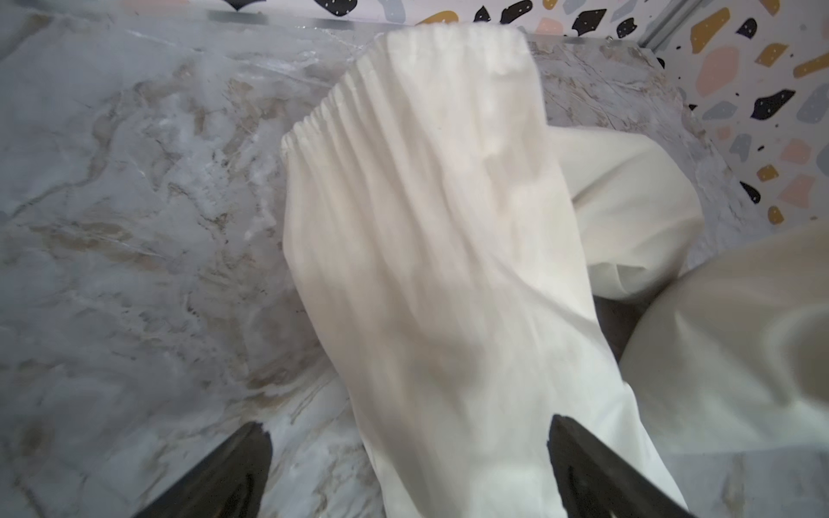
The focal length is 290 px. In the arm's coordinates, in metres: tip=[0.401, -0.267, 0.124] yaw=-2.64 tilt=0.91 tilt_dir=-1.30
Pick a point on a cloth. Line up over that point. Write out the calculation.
Cloth: at (726, 355)
Going straight down, the gripper lands at: (363, 419)
Offset right in the picture ≈ 0.192 m
Offset up in the picture ≈ 0.033 m
Picture right, in the arm's axes = (cos(yaw), sin(yaw)) = (cos(-2.64), sin(-2.64)) = (-0.877, -0.481)
Picture up, in the arm's axes = (-sin(yaw), cos(yaw)) = (0.481, -0.877)
Move = offset right × picture right + offset up × picture up = 0.192 × (-0.877, -0.481) + 0.033 × (0.481, -0.877) = (-0.153, -0.121) m
Target = tip + move = (0.401, -0.267) + (-0.153, -0.121) = (0.248, -0.388) m
Distance to move = √((-0.153)² + (-0.121)²) = 0.195 m
Lined up already (within 0.02 m)? 0.195 ≥ 0.02, so no
